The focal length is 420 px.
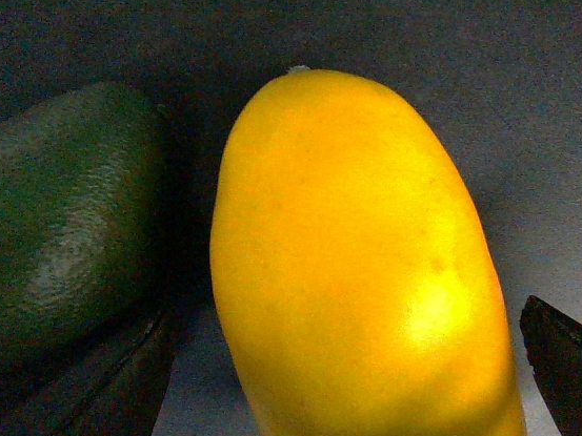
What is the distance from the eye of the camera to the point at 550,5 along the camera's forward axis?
0.399ft

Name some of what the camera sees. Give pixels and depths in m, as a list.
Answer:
- dark green fruit [58,219]: 0.089 m
- mango [358,271]: 0.067 m

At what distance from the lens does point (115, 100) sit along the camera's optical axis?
0.351 ft

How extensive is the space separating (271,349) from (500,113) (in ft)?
0.325

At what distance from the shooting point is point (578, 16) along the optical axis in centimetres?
12.1

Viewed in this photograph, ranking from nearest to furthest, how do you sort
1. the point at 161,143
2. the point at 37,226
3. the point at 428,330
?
the point at 428,330 → the point at 37,226 → the point at 161,143

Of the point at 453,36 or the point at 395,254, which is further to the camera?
the point at 453,36

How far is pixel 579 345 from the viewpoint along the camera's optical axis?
7.7 centimetres

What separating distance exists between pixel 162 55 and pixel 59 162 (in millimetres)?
55

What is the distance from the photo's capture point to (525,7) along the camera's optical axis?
4.81 inches

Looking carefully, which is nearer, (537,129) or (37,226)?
(37,226)

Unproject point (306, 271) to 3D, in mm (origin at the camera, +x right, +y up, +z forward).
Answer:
(3, -9, 68)

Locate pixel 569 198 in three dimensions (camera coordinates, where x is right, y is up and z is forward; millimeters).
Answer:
(83, 6, 121)

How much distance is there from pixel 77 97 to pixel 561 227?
0.456 ft

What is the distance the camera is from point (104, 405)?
2.83 inches

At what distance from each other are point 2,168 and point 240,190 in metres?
0.054

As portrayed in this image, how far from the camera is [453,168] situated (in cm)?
8.1

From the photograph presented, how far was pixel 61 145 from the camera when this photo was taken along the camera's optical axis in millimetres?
94
